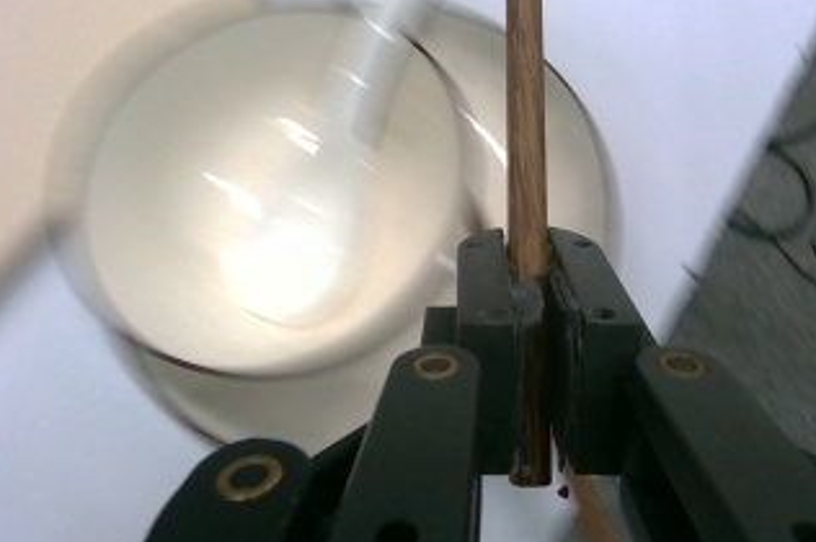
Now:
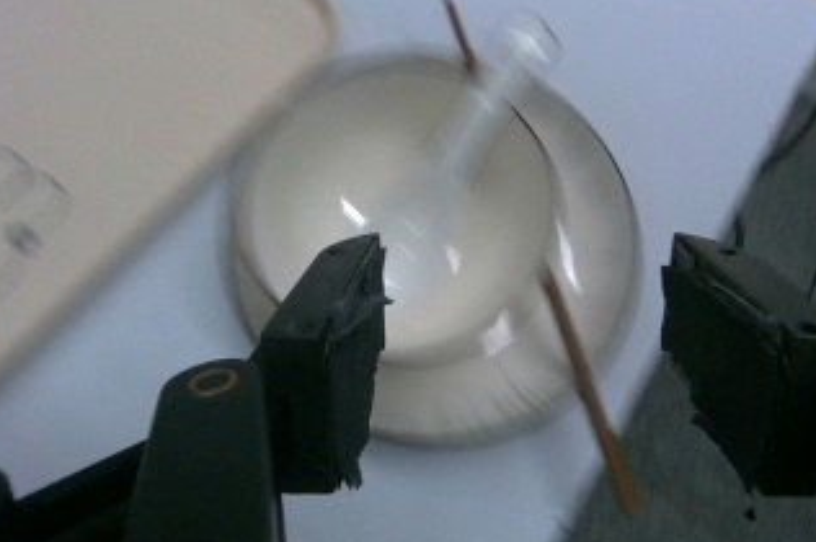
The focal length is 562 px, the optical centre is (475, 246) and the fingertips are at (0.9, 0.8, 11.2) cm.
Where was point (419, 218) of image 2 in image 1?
[322, 193]
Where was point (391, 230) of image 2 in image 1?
[291, 212]
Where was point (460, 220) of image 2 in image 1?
[372, 189]
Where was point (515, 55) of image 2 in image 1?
out of view
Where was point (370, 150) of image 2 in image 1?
[254, 115]
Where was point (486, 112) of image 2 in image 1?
[381, 44]
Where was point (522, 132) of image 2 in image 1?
[422, 63]
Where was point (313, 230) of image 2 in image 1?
[199, 218]
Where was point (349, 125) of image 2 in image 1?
[221, 85]
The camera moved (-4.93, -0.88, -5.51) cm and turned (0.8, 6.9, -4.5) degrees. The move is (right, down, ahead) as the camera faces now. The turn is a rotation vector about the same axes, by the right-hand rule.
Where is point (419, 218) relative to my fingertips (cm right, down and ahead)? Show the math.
Match in image 1: (322, 193)
Lens distortion: small
Corrected for the turn = (322, 193) rotated by (-0.8, -6.9, 4.5) degrees = (251, 184)
Shift in x = 251 - 419 = -168 px
Pixels from centre = 251 - 475 = -224 px
Depth = (focal length × move right - pixels from centre × move ahead) / shift = (562 × (-4.93) - (-224) × (-5.51)) / (-168) = (-2770.66 - 1234.24) / (-168) = -4004.9 / (-168) = 23.8 cm
Right of the camera = (x - centre x) × depth / focal length = (419 - 475) × 23.8 / 562 = -2.4 cm
Down from the camera = (y - centre y) × depth / focal length = (218 - 246) × 23.8 / 562 = -1.2 cm
From the fingertips = (right, down, depth) - fingertips = (-2.4, -1.2, 23.8) - (0.9, 0.8, 11.2) = (-3.3, -2.0, 12.6) cm
If I closed now, would that point be between the fingertips? no
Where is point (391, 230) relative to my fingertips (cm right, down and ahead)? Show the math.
Match in image 1: (291, 212)
Lens distortion: small
Corrected for the turn = (291, 212) rotated by (-0.8, -6.9, 4.5) degrees = (216, 201)
Shift in x = 216 - 391 = -175 px
Pixels from centre = 216 - 475 = -259 px
Depth = (focal length × move right - pixels from centre × move ahead) / shift = (562 × (-4.93) - (-259) × (-5.51)) / (-175) = (-2770.66 - 1427.09) / (-175) = -4197.75 / (-175) = 24.0 cm
Right of the camera = (x - centre x) × depth / focal length = (391 - 475) × 24.0 / 562 = -3.6 cm
Down from the camera = (y - centre y) × depth / focal length = (230 - 246) × 24.0 / 562 = -0.7 cm
From the fingertips = (right, down, depth) - fingertips = (-3.6, -0.7, 24.0) - (0.9, 0.8, 11.2) = (-4.5, -1.5, 12.8) cm
If I closed now, would that point be between the fingertips? no
